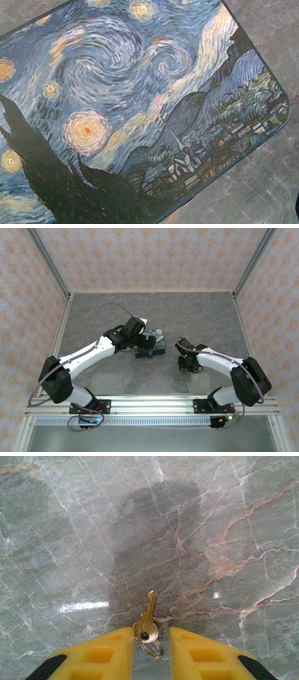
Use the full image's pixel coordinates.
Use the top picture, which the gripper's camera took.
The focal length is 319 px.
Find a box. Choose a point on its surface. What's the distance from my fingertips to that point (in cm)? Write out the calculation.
Where the fingertips would meet: at (139, 193), depth ≈ 9.4 cm
Box: at (108, 107), depth ≈ 17.2 cm
Ahead = object depth − fingertip depth = 17.2 − 9.4 = 7.8 cm
Right of the fingertips ≈ -1.6 cm
Down from the fingertips ≈ -1.7 cm
Straight-line distance = √(ahead² + right² + down²) = √(7.8² + (-1.6)² + (-1.7)²) = 8.1 cm
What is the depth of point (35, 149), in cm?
16.2
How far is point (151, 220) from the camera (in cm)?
16.4
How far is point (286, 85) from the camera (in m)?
0.276
